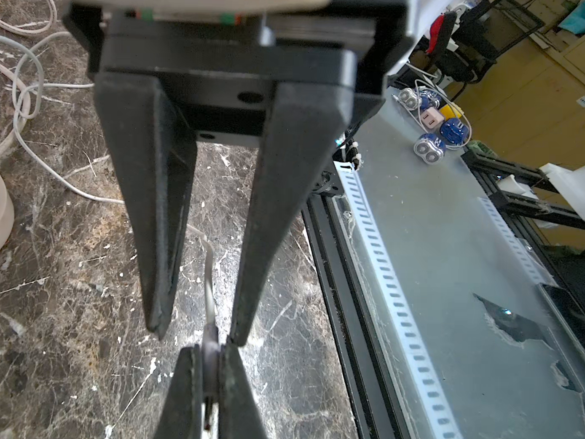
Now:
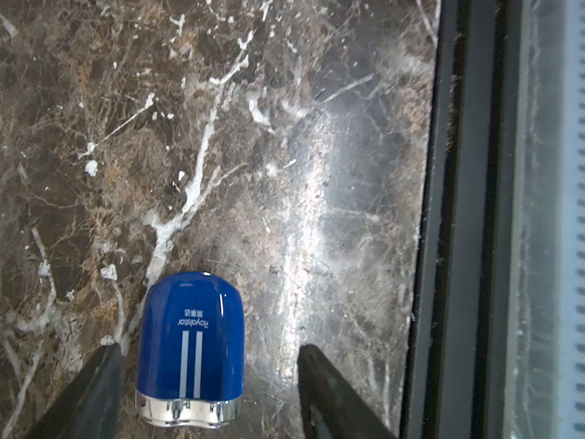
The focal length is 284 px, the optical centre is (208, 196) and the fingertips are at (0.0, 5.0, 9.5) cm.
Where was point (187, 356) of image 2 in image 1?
out of view
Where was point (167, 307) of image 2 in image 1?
out of view
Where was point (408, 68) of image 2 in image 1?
[307, 291]
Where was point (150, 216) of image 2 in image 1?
out of view
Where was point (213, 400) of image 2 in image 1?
out of view
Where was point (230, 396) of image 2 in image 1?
out of view
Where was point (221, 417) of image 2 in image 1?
out of view
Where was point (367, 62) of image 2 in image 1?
[286, 292]
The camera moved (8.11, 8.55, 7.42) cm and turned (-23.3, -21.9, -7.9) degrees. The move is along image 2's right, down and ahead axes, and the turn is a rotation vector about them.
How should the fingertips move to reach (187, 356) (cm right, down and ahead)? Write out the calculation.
Same point in image 1: out of view, so can't triangulate
Estimated depth ≈ 14.0 cm
Right of the camera ≈ -1.0 cm
Down from the camera ≈ 7.4 cm
From the fingertips = (right, down, depth) - fingertips = (-1.0, 7.4, 14.0) - (0.0, 5.0, 9.5) = (-1.0, 2.4, 4.5) cm
Between the fingers? no
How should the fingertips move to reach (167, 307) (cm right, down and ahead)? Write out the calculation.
Same point in image 1: out of view, so can't triangulate
Estimated depth ≈ 14.5 cm
Right of the camera ≈ -2.1 cm
Down from the camera ≈ 5.3 cm
From the fingertips = (right, down, depth) - fingertips = (-2.1, 5.3, 14.5) - (0.0, 5.0, 9.5) = (-2.1, 0.3, 5.0) cm
Between the fingers? no
